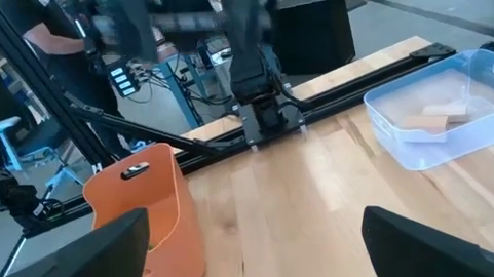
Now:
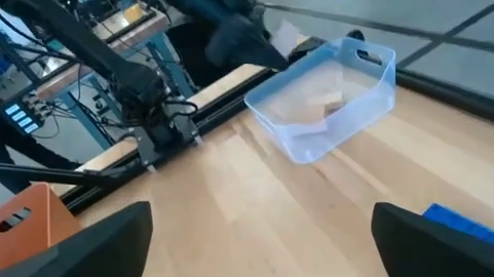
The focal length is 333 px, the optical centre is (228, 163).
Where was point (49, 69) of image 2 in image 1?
[155, 39]
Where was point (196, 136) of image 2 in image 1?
[302, 125]
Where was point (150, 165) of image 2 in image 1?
[254, 145]
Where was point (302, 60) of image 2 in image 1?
[428, 67]
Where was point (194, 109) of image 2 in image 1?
[300, 98]
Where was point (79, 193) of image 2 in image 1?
[185, 158]
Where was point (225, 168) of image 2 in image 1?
[329, 160]
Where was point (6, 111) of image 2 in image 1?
[111, 73]
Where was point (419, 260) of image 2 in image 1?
on the gripper
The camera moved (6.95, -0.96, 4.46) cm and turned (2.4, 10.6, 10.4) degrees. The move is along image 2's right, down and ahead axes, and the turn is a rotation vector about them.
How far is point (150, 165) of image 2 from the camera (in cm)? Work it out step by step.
Same point in image 1: (254, 145)
Lens distortion: small
With the camera's turn undone = (254, 145) rotated by (-2.4, -10.6, -10.4) degrees = (190, 160)
Disparity in x = 190 - 150 = 40 px
Pixels from centre = 190 - 228 = -38 px
Depth = (focal length * move right - pixels from centre * move ahead) / disparity = (333 * 6.95 - (-38) * 4.46) / 40 = (2314.35 - (-169.48)) / 40 = 2483.83 / 40 = 62.1 cm
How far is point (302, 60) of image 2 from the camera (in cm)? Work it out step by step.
Same point in image 1: (428, 67)
Lens distortion: small
With the camera's turn undone = (428, 67) rotated by (-2.4, -10.6, -10.4) degrees = (333, 63)
Disparity in x = 333 - 302 = 31 px
Pixels from centre = 333 - 228 = 105 px
Depth = (focal length * move right - pixels from centre * move ahead) / disparity = (333 * 6.95 - 105 * 4.46) / 31 = (2314.35 - 468.3) / 31 = 1846.05 / 31 = 59.5 cm
